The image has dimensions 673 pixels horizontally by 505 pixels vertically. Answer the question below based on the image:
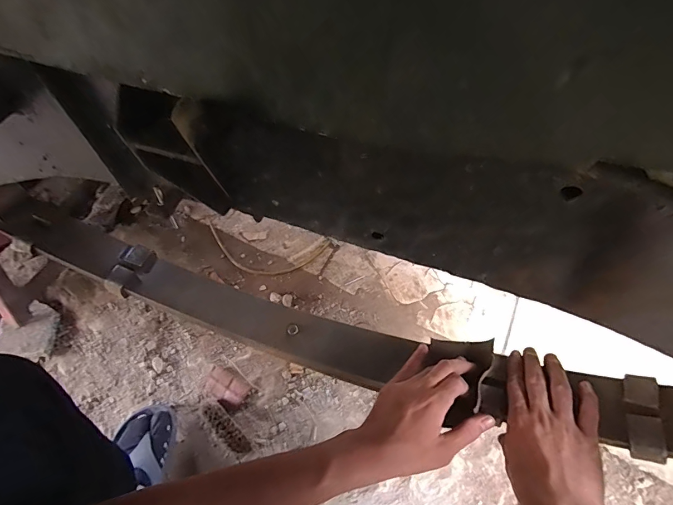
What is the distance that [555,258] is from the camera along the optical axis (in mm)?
201

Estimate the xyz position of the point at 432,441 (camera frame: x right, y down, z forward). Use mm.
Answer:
(91, 180, 370)

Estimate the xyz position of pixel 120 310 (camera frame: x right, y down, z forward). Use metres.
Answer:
(-0.431, 0.116, 0.760)

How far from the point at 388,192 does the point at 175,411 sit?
652 mm

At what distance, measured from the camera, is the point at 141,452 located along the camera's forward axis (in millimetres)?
597

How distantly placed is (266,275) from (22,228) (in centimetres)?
43.5

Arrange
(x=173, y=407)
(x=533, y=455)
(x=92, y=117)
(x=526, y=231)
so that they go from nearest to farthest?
(x=526, y=231) < (x=92, y=117) < (x=533, y=455) < (x=173, y=407)

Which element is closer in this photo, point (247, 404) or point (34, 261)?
point (247, 404)

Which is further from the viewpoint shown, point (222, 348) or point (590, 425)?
point (222, 348)

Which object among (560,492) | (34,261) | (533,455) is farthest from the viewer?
(34,261)

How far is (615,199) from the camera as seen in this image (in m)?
0.163

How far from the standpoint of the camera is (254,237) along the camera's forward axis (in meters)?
0.897

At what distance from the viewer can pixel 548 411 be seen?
1.233 ft

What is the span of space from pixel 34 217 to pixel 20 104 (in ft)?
1.163

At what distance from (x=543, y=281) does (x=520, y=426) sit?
0.221 metres

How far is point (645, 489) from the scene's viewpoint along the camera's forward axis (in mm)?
657

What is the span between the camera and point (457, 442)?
1.228ft

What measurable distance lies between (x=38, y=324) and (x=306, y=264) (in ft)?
1.759

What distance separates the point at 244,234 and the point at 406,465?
652 millimetres

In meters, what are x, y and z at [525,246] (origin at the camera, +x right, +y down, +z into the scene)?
(0.097, -0.003, 0.202)

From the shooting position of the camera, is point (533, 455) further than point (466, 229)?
Yes

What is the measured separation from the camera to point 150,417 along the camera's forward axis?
0.637m

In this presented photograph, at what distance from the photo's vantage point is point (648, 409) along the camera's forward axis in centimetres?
36.6
